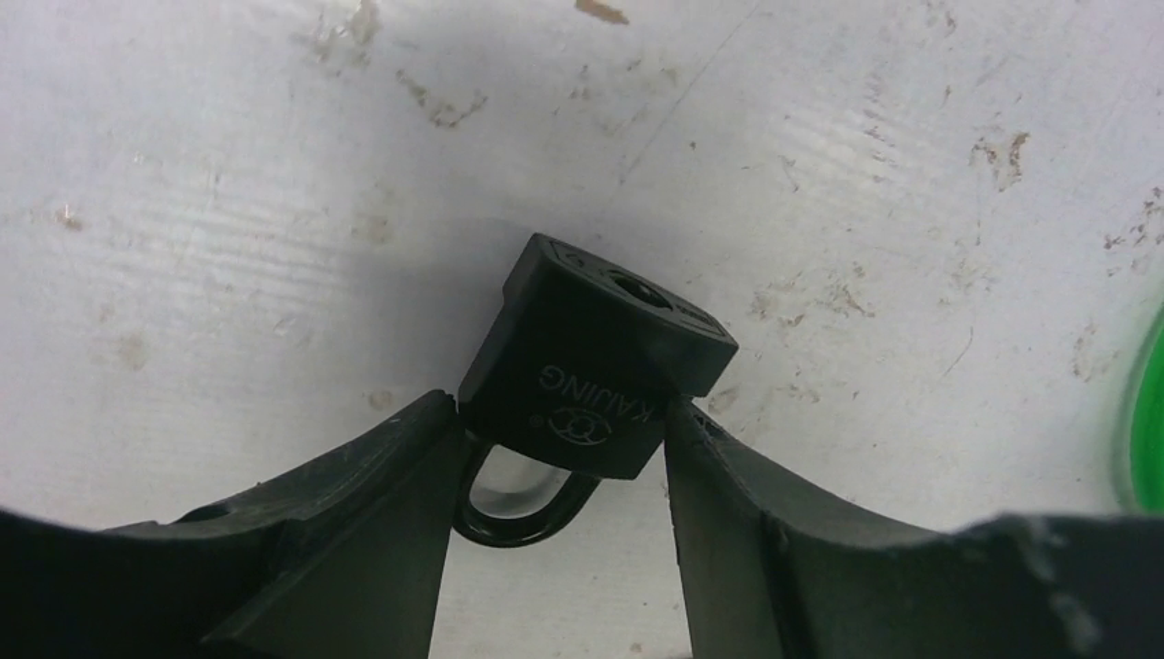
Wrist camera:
Operator: Can u tell how long the small black padlock located at (600, 349) is
Robot: The length of the small black padlock located at (600, 349) is about 8.6cm.
Operator: Any idea how wide the small black padlock located at (600, 349) is?
Robot: For the small black padlock located at (600, 349), the width is 5.1cm.
